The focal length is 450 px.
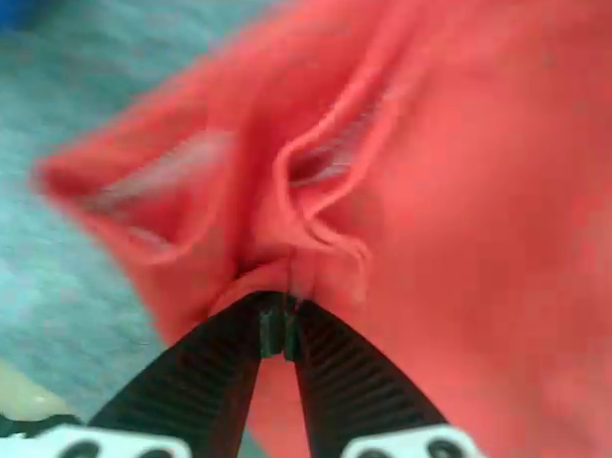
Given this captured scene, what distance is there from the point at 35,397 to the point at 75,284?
61mm

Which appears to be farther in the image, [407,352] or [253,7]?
[407,352]

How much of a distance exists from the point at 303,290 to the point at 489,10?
0.288 feet

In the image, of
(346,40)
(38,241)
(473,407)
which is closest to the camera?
(346,40)

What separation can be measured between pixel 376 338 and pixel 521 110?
82 millimetres

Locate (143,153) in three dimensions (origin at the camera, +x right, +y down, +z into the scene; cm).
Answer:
(-4.2, -2.0, 11.7)

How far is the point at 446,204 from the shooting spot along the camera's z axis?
125 mm

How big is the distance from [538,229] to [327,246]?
6.1 centimetres

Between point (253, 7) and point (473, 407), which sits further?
point (473, 407)

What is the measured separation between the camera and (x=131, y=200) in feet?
0.404

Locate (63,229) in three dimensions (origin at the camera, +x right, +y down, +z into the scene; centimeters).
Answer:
(-7.1, 0.0, 13.3)

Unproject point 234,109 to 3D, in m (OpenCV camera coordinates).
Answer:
(-0.018, -0.030, 0.111)

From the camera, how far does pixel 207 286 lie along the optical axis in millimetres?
135

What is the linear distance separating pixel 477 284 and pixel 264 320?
0.221 ft

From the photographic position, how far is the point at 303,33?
103mm

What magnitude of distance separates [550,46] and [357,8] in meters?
0.047

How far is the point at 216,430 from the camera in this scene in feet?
0.268

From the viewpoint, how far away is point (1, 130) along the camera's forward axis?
12.0cm

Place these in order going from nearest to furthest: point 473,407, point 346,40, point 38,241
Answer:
point 346,40
point 38,241
point 473,407

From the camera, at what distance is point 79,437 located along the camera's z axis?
72 millimetres

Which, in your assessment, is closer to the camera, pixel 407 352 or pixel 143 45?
pixel 143 45

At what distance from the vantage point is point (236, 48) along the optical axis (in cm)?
10.8

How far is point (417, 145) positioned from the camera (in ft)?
0.383
